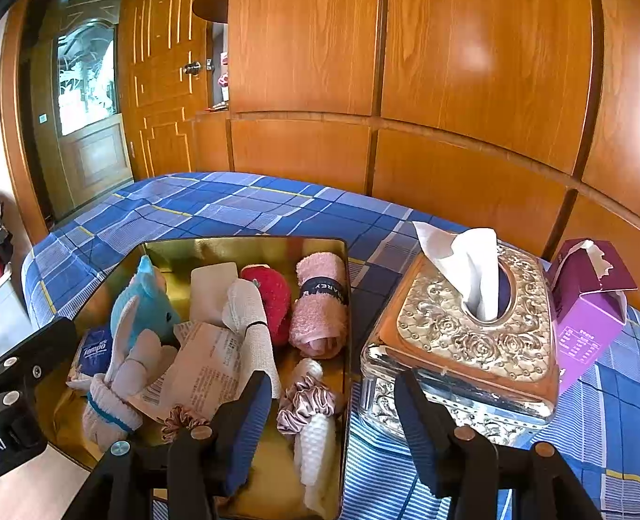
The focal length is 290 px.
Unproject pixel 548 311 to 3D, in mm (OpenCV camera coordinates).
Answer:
(155, 29, 147)

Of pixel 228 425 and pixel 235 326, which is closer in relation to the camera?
pixel 228 425

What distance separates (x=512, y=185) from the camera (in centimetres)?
41.5

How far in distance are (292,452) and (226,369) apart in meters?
0.081

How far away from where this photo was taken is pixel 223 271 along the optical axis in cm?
32.9

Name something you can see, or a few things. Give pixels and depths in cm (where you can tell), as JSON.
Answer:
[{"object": "gold metal tray", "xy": [346, 300], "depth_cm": 26.7}, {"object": "printed packet", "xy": [207, 371], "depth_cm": 19.5}, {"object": "red plush", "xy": [271, 296], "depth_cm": 26.0}, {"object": "purple carton", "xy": [587, 300]}, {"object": "rolled pink towel", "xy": [322, 303], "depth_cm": 25.3}, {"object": "ornate silver tissue box", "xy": [474, 329], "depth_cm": 14.0}]

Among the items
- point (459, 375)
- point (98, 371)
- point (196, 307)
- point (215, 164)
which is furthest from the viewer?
point (215, 164)

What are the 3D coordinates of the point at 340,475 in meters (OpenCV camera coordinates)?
(0.010, 0.110, 0.117)

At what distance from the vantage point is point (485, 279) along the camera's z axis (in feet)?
0.492

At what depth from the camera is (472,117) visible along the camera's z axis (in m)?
0.401

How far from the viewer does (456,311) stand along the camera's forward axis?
154 millimetres

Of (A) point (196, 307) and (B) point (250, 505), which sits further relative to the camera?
(A) point (196, 307)

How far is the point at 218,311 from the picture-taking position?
0.269 meters

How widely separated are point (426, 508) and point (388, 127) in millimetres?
565

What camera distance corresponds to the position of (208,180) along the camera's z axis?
0.696 meters

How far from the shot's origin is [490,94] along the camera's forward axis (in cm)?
36.2

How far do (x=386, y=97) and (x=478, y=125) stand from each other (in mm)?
173

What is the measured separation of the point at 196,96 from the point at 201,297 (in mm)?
1312
